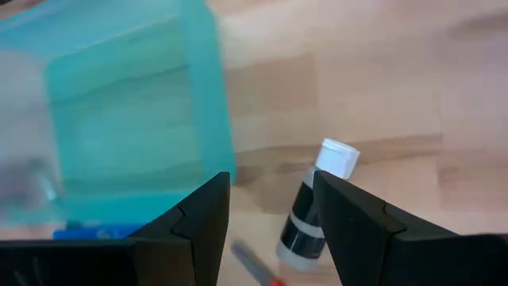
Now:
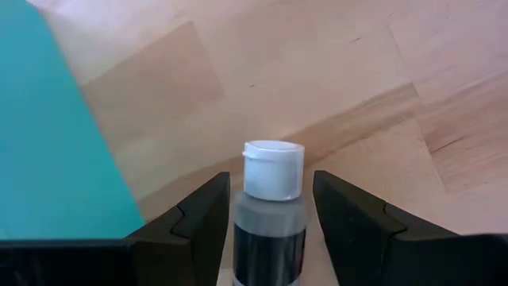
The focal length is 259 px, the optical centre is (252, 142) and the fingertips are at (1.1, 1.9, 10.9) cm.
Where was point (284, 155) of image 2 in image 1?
[348, 152]
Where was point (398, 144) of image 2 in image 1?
[419, 170]
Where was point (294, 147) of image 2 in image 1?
[353, 150]
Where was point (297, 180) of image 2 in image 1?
[349, 170]
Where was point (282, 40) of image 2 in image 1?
[366, 82]
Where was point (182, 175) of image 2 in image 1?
[272, 146]
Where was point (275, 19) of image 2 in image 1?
[366, 67]
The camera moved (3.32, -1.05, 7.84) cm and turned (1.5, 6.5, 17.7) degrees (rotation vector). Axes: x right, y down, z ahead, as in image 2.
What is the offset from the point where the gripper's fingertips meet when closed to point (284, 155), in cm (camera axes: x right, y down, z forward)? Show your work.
In image 1: (348, 152)
Lens distortion: small
Without the rotation = (348, 152) rotated by (-1.5, -6.5, -17.7) degrees = (316, 134)
Shift in x = 316 - 284 = 32 px
Pixels from centre = 316 - 252 = 64 px
Depth = (focal length · move right - pixels from centre · move ahead) / shift = (259 · 3.32 - 64 · 7.84) / 32 = (859.88 - 501.76) / 32 = 358.12 / 32 = 11.2 cm
Right of the camera = (x - centre x) · depth / focal length = (284 - 252) · 11.2 / 259 = 1.4 cm
Down from the camera = (y - centre y) · depth / focal length = (155 - 142) · 11.2 / 259 = 0.6 cm
Offset = (right, down, depth) - fingertips = (1.4, 0.6, 11.2) - (1.1, 1.9, 10.9) = (0.3, -1.3, 0.3) cm
Between the fingers? maybe
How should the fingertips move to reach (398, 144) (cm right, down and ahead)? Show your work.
In image 1: (419, 170)
Lens distortion: small, but the shift is too small to rely on once the turn is undone
Estimated depth ≈ 12.3 cm
Right of the camera = (x - centre x) · depth / focal length = (398 - 252) · 12.3 / 259 = 6.9 cm
Down from the camera = (y - centre y) · depth / focal length = (144 - 142) · 12.3 / 259 = 0.1 cm
Offset = (right, down, depth) - fingertips = (6.9, 0.1, 12.3) - (1.1, 1.9, 10.9) = (5.8, -1.8, 1.4) cm
Between the fingers? no
